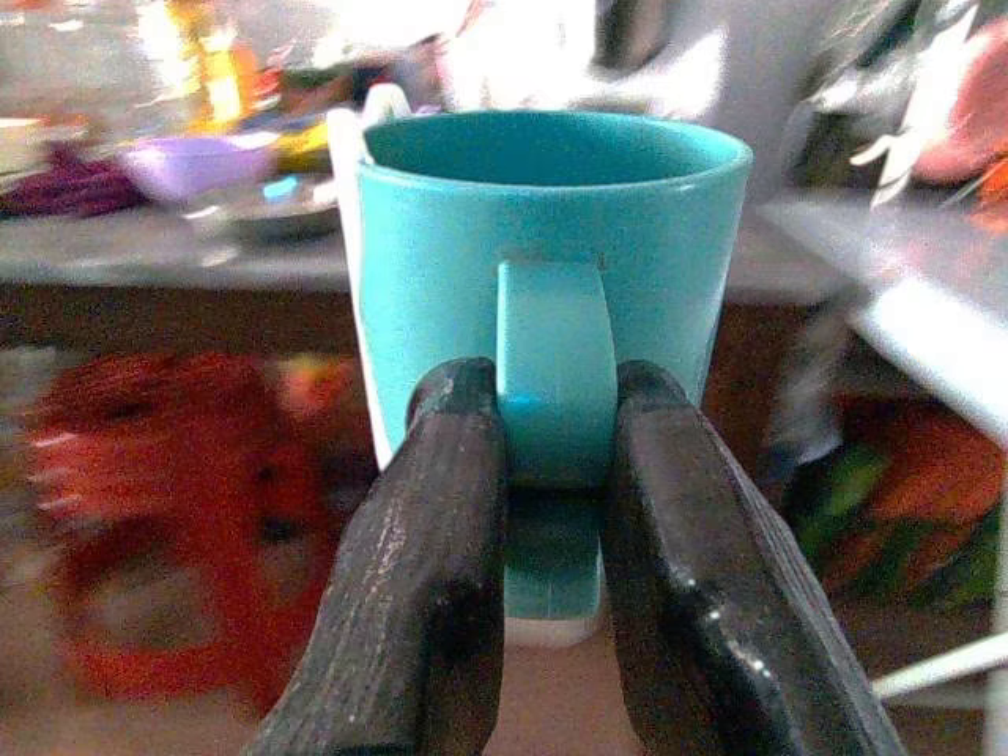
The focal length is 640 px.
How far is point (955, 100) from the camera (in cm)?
67.3
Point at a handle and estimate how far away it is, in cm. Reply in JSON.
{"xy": [690, 526], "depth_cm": 6.0}
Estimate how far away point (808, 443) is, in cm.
83.1
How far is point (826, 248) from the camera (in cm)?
59.0
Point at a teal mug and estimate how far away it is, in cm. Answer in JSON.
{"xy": [555, 244], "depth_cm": 9.2}
